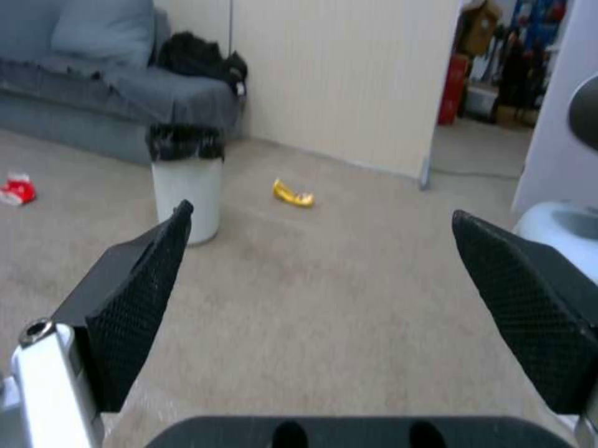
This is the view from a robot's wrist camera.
Estimate the true distance between the spot at (x=184, y=102) and the spot at (x=322, y=175). Use meters. 0.75 m.
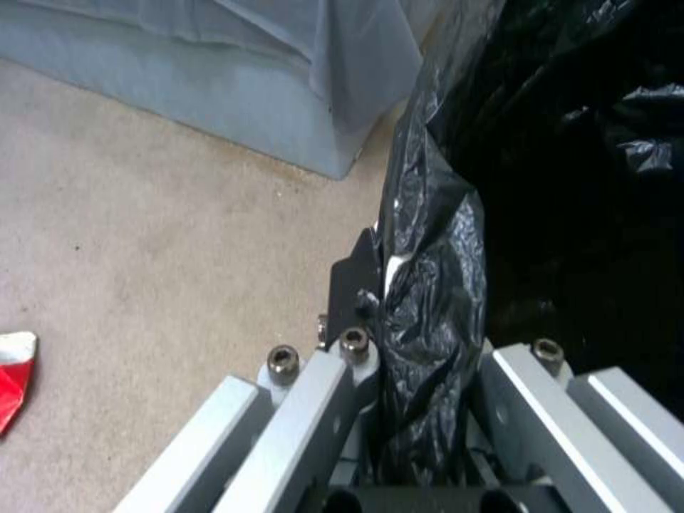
Estimate the true distance between the spot at (x=26, y=362) and the spot at (x=184, y=404). Use meters. 0.26 m.
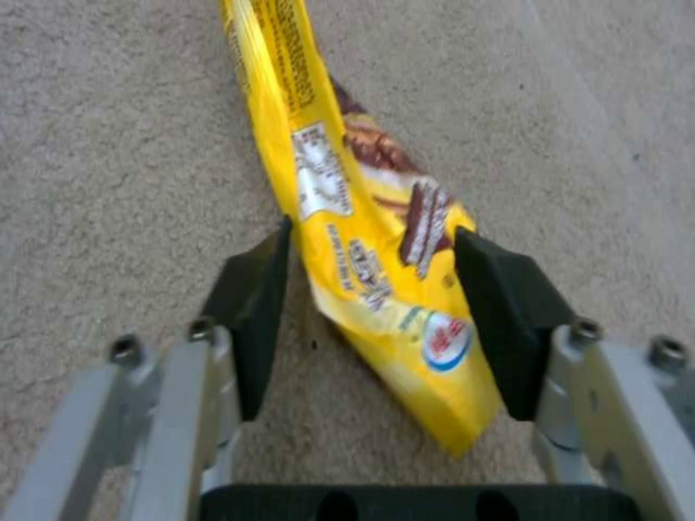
Estimate the true distance between the wrapper @ (x=361, y=239) and the spot at (x=143, y=267). Use meters. 0.08 m.
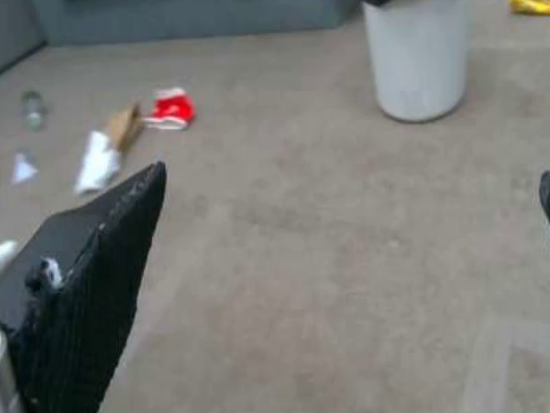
Estimate the true distance between the spot at (x=50, y=160) and the bin @ (x=421, y=49). Use meters. 1.01 m.
